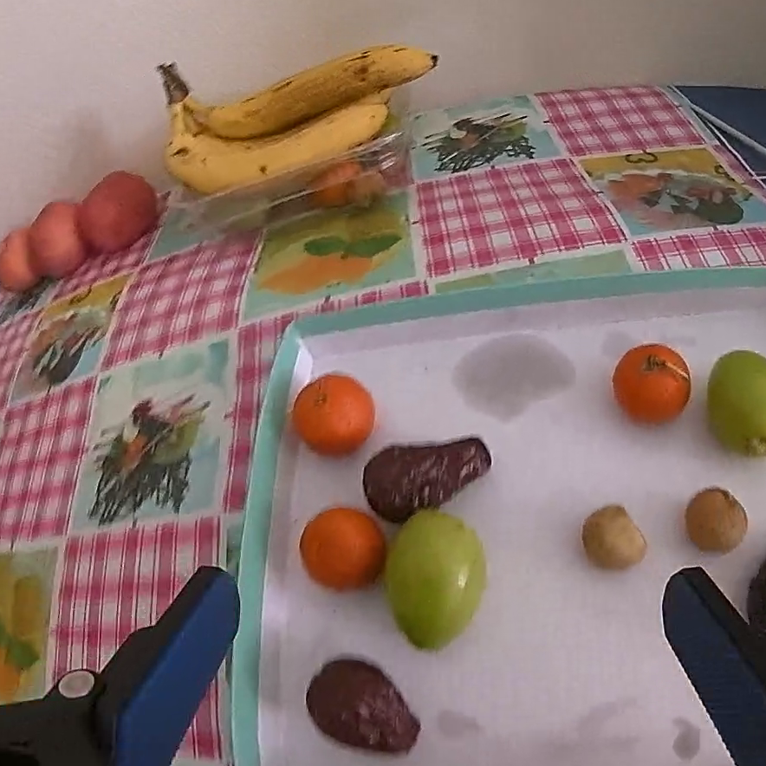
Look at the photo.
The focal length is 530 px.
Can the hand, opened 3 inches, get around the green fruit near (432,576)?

Yes

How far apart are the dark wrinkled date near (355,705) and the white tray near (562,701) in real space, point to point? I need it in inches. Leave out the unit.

3.1

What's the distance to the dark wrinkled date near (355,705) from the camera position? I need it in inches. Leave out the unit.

6.7

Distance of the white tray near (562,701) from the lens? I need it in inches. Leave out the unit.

7.2

